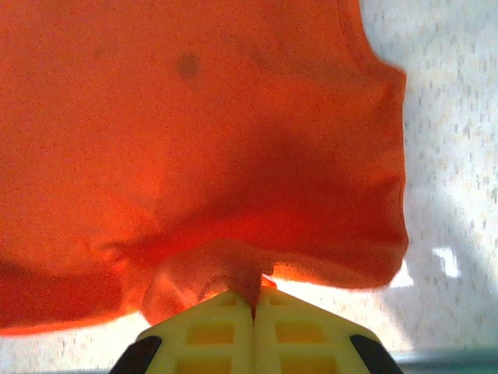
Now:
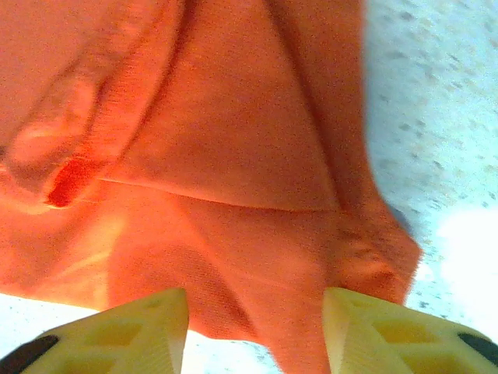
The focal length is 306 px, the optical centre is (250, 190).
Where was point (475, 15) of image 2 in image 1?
out of view
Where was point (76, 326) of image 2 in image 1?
on the gripper
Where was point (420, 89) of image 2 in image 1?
out of view
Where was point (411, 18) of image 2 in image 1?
out of view
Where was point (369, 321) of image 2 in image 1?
on the gripper
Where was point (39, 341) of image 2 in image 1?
on the gripper
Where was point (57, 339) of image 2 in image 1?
on the gripper
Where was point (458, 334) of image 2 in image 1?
on the gripper
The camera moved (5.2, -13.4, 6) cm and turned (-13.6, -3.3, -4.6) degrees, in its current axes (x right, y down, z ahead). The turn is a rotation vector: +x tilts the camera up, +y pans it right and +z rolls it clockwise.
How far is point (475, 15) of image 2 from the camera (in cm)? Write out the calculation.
In image 1: out of view, so can't triangulate
Depth ≈ 9.3 cm
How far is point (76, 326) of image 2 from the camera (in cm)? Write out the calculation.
In image 1: it moves with the camera, so can't triangulate
Depth ≈ 6.8 cm
